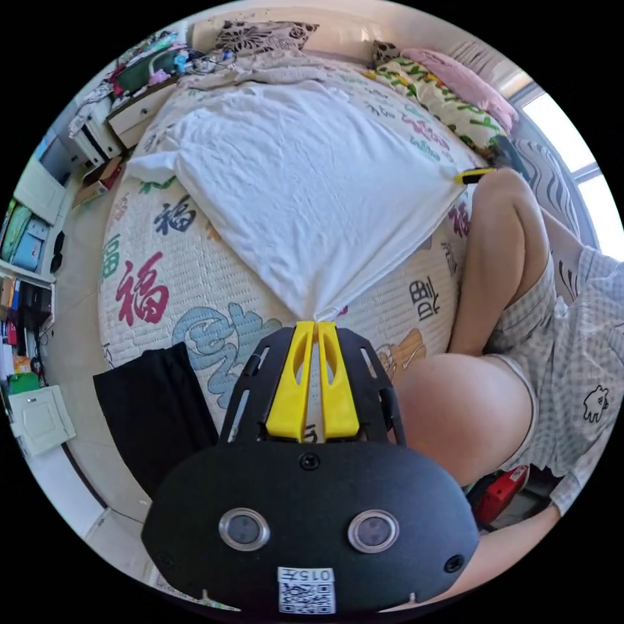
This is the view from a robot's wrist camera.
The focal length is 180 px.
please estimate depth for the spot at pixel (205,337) 9.5 inches.
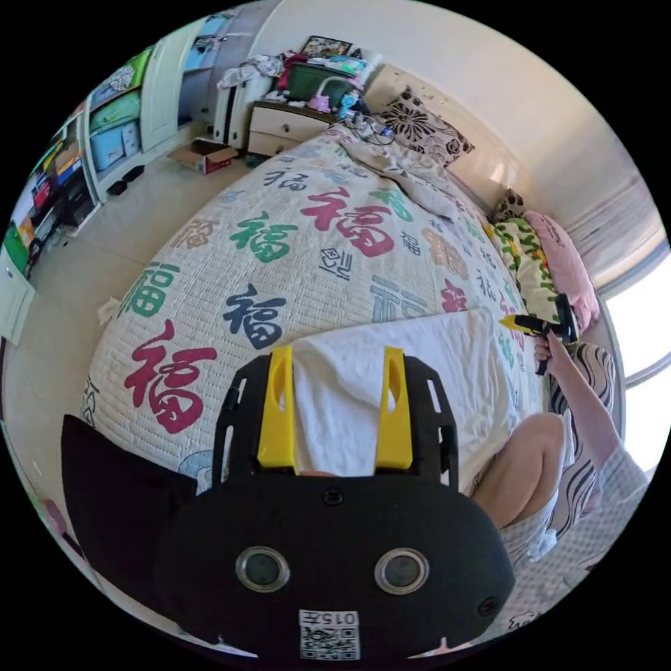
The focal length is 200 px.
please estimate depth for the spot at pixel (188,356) 8.2 inches.
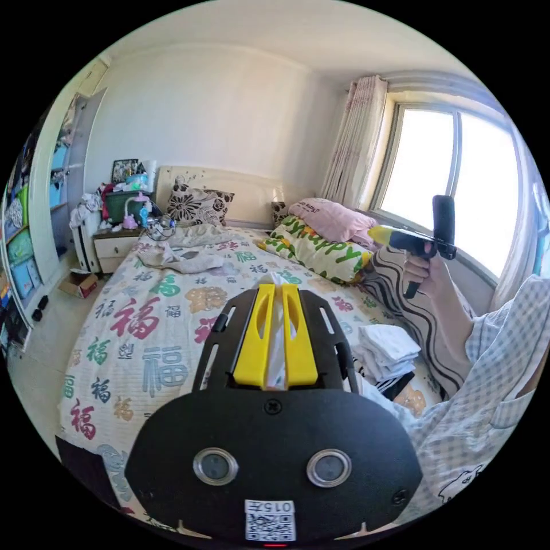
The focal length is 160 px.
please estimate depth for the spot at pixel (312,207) 59.0 inches.
